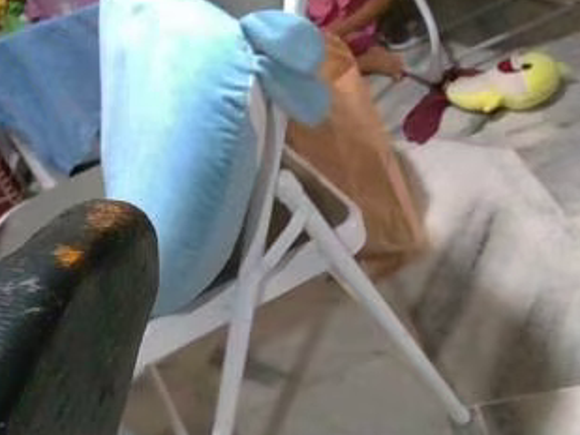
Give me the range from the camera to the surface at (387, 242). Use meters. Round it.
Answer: ~1.26 meters
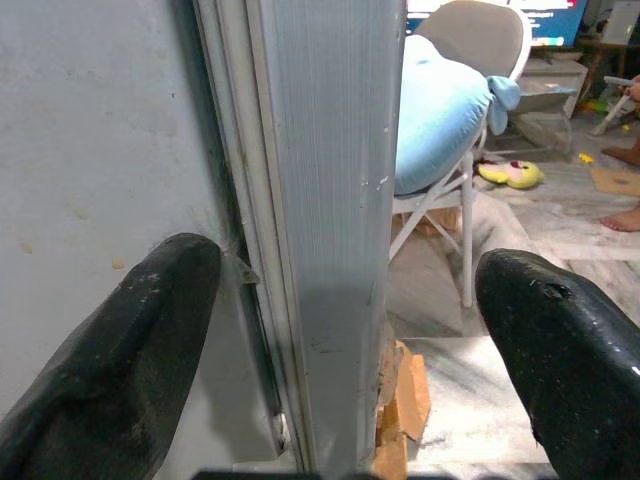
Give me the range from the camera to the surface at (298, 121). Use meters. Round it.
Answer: ~0.09 meters
